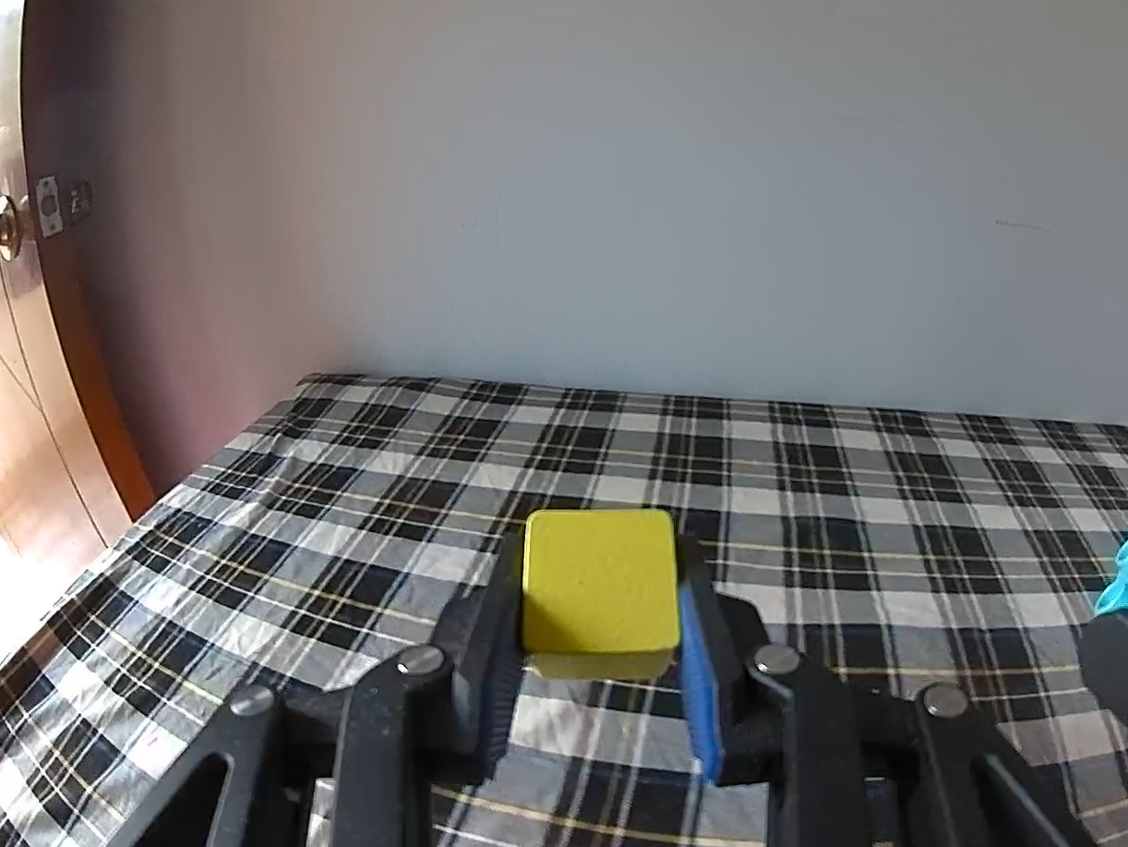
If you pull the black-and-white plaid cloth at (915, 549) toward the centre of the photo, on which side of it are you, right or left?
left
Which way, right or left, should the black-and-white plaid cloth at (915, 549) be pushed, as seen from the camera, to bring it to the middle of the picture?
left
